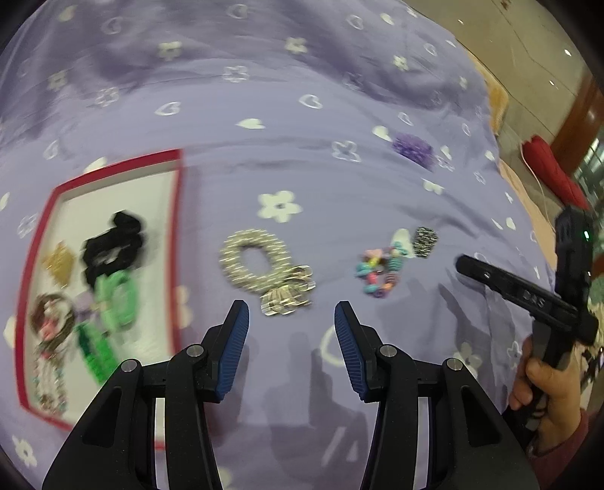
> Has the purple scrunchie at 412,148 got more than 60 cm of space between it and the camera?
No
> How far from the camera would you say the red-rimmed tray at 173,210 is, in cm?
18.8 cm
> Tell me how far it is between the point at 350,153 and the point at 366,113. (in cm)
16.2 cm
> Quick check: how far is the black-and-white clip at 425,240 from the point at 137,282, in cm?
31.3 cm
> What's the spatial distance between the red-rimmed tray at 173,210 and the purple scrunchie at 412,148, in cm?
36.4 cm
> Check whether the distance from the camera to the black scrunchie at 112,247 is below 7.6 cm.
No
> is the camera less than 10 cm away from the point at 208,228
No
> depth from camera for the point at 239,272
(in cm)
18.9 cm
